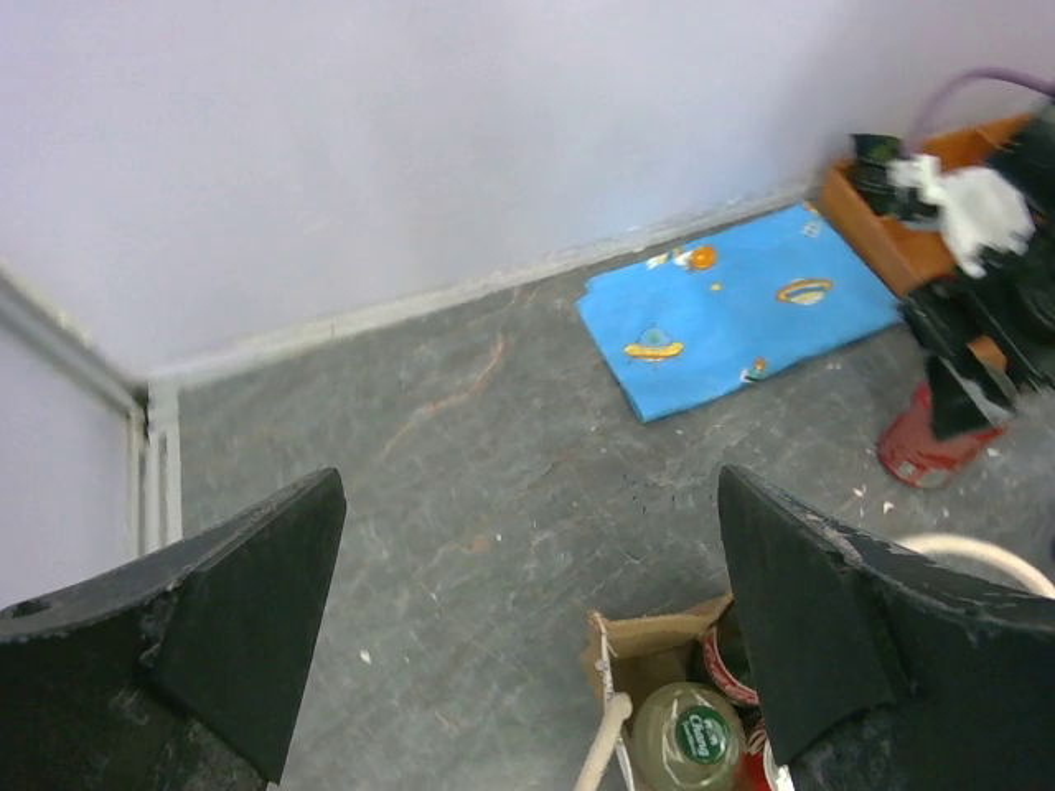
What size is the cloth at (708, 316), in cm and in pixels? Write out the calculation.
True size ~ 28.5 cm
Endpoints: (603, 358), (858, 258)
Size in pixels = sqrt((858 - 603)**2 + (358 - 258)**2) = 274 px
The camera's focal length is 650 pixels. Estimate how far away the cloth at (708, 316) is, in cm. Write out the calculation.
Depth = focal length * true size / size in pixels = 650 * 28.5 / 274 = 67.6 cm
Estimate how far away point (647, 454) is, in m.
0.59
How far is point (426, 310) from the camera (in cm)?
69.5
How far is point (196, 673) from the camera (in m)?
0.09
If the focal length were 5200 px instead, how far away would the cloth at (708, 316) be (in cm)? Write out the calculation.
Depth = focal length * true size / size in pixels = 5200 * 28.5 / 274 = 540.9 cm
